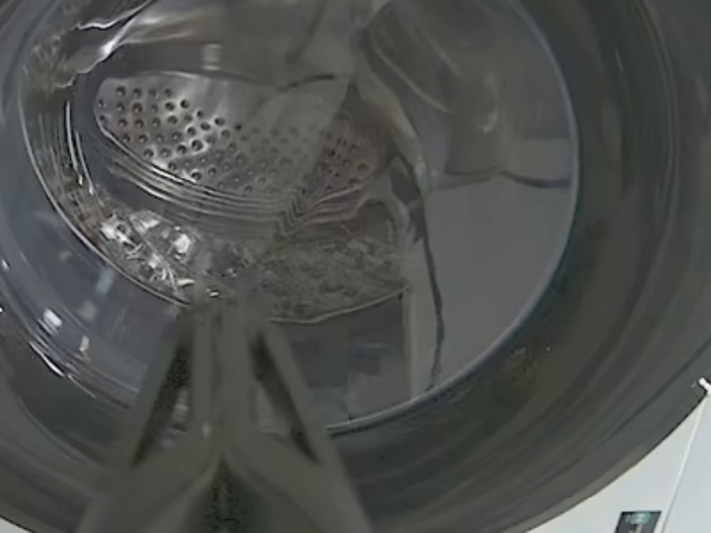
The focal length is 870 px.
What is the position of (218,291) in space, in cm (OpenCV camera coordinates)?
(-8.3, 1.5, 52.7)

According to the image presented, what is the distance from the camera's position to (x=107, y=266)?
1.675 ft

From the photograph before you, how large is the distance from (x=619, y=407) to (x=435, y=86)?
7.93 inches

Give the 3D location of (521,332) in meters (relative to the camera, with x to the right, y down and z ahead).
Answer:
(0.089, 0.035, 0.495)

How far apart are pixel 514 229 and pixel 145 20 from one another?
8.63 inches

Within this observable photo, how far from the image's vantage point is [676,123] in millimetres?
421

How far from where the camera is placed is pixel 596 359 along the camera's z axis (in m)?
0.489

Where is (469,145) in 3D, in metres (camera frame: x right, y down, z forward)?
(0.057, -0.063, 0.463)

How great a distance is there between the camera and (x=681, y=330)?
475 millimetres

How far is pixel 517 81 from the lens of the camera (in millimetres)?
432

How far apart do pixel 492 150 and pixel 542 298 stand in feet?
0.280

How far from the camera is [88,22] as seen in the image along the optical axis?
42.0cm

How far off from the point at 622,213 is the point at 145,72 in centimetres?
25.2

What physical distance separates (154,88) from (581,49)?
0.213 metres

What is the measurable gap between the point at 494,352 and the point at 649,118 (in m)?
0.152

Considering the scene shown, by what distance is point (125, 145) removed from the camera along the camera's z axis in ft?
1.552

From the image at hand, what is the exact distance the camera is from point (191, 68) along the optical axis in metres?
0.454

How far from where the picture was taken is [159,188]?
0.491 m
